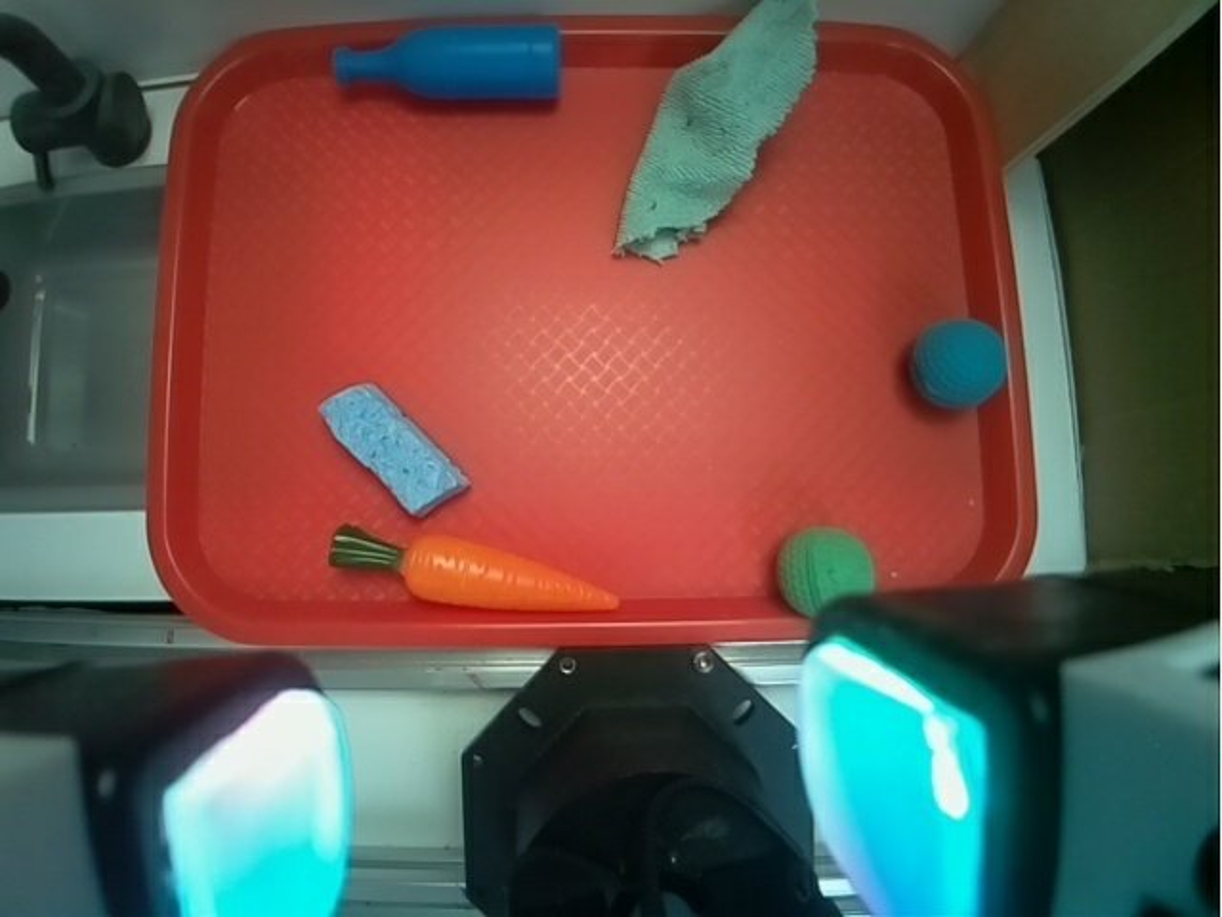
1. A hand reaching in from which edge of the photo is less likely to knock the blue ball at (955,362), right or left?
(1) left
(2) right
1
2. Would panning the wrist camera slightly right bring the blue ball at (955,362) nearer the image centre?
(1) yes
(2) no
1
3. Suppose the picture is mirrored left-to-right. Is the green knitted ball at (825,570) then to the right or left of the blue plastic bottle at (453,63)?
(1) left
(2) right
1
4. If a vertical line swept across the image from right to left, which would it hit last: the blue sponge or the green knitted ball at (825,570)?
(1) the green knitted ball
(2) the blue sponge
2
5. If you cut the photo in half but wanted to keep the blue sponge, which half would you throw away, left or right?
(1) left
(2) right
2
